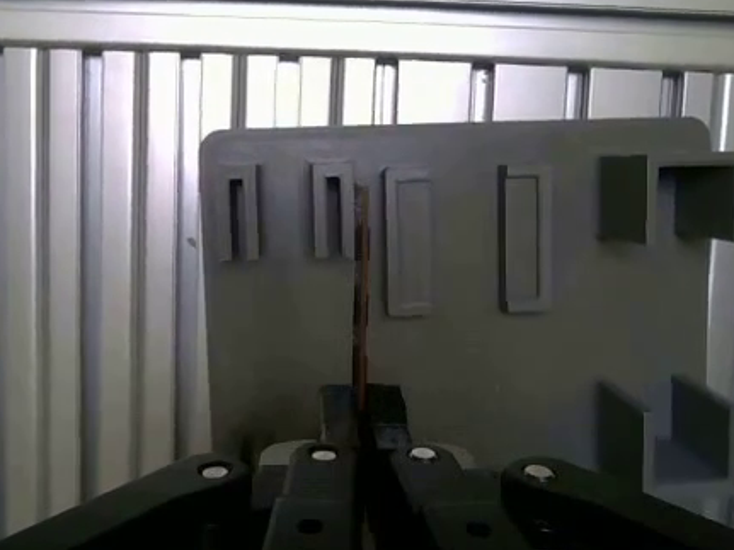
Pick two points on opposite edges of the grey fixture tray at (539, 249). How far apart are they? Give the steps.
Physical size ~ 20.6 cm
Opposite edges: (206, 308), (705, 308)
Size in the image = 705 - 206 = 499 px
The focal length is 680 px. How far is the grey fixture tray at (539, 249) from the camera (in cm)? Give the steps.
Depth = focal length * physical size / size in the image = 680 * 20.6 / 499 = 28.1 cm
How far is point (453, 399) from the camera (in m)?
0.276
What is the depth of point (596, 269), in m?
0.273
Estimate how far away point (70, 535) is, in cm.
9.5
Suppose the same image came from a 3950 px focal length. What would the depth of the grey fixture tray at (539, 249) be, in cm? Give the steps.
Depth = focal length * physical size / size in the image = 3950 * 20.6 / 499 = 163.1 cm
